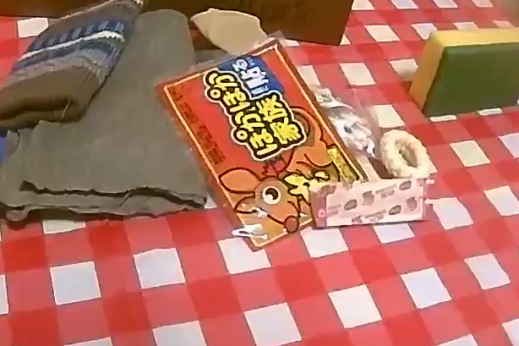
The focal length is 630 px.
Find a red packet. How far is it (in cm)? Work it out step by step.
Location: (264, 140)
Endpoints: (212, 66), (314, 218)
Apparent size = √((314 - 212)² + (218 - 66)²) = 183 px
Real size ≈ 13.6 cm
Distance = focal length × real size / apparent size = 630 × 13.6 / 183 = 46.8 cm
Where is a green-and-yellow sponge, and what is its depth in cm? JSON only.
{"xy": [476, 73], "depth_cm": 50.0}
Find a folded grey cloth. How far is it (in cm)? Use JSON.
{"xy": [104, 140], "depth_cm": 41.8}
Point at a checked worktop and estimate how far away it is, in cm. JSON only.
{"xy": [197, 343], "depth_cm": 36.1}
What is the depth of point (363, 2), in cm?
63.0
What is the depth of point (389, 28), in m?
0.60
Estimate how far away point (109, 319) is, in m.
0.36
